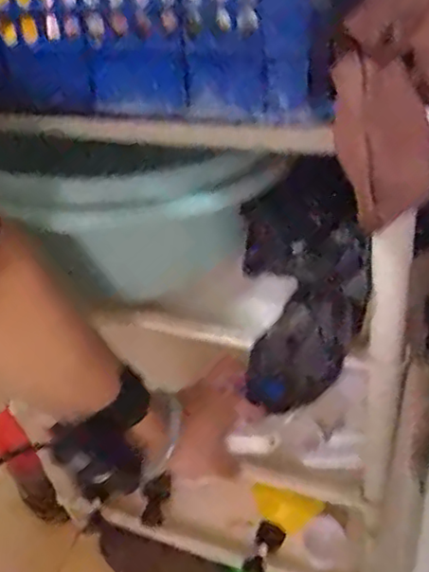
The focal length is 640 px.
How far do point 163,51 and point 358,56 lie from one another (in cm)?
11.1

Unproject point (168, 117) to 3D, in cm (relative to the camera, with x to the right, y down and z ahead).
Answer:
(-2.9, -10.4, 39.5)

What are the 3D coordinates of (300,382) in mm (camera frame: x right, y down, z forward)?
(69, 77, 513)

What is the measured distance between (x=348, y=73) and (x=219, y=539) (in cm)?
64.7

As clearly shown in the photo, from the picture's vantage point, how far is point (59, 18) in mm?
386

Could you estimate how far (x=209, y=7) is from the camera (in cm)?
35.6

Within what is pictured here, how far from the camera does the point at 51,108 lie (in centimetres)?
42.2

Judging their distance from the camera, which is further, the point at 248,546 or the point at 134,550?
the point at 134,550

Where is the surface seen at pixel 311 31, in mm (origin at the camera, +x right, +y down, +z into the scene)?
(53, -139, 350)

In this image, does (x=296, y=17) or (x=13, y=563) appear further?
(x=13, y=563)

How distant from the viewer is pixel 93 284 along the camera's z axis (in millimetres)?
550

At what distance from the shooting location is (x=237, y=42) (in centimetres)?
35.9

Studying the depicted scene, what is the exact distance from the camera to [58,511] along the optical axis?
962 millimetres

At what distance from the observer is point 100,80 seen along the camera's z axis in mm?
397

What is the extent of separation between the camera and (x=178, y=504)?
848 millimetres

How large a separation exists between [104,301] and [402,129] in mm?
303

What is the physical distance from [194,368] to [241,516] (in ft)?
0.661

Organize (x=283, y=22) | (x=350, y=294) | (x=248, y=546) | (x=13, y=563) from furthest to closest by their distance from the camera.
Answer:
(x=13, y=563) > (x=248, y=546) > (x=350, y=294) > (x=283, y=22)

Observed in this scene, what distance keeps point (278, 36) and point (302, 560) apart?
649 millimetres

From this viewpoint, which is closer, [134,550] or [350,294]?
[350,294]

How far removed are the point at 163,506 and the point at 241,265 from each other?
0.446 m

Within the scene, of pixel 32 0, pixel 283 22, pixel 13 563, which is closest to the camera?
pixel 283 22

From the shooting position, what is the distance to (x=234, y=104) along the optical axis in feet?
1.220
